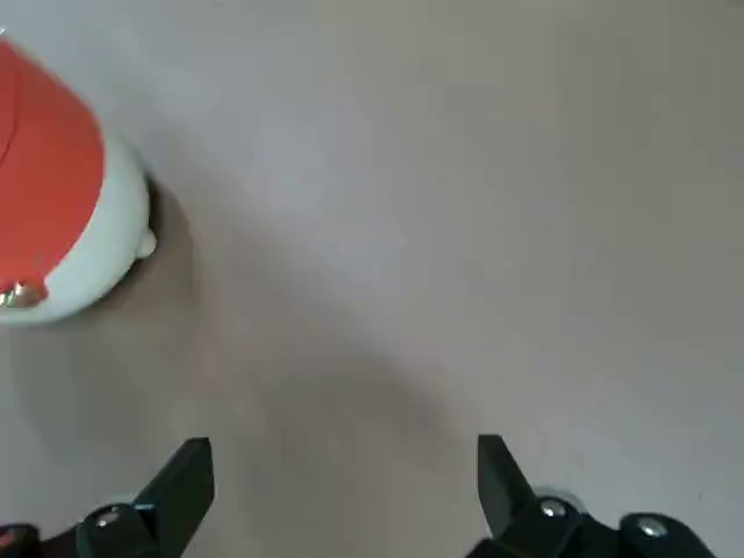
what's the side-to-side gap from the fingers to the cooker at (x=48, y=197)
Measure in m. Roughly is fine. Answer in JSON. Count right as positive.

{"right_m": -0.19}

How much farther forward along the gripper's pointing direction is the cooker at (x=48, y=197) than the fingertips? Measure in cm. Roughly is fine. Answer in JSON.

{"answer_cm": 13}

